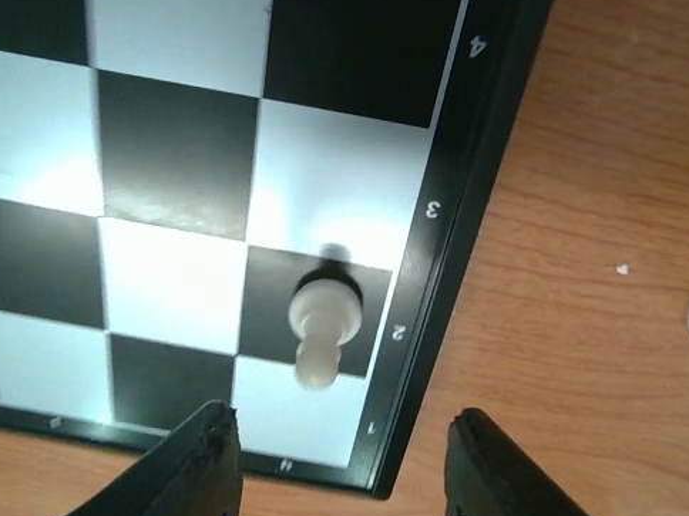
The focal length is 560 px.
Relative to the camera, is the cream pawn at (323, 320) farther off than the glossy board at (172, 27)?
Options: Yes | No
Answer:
Yes
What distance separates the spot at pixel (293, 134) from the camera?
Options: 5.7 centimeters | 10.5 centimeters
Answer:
10.5 centimeters
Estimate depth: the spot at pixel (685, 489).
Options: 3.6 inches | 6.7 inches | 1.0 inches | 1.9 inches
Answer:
6.7 inches
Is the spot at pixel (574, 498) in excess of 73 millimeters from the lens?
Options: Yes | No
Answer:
Yes
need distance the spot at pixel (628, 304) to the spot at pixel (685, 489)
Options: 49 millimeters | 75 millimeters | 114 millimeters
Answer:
75 millimeters
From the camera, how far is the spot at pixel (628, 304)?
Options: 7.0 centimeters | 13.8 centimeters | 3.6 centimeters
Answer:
13.8 centimeters
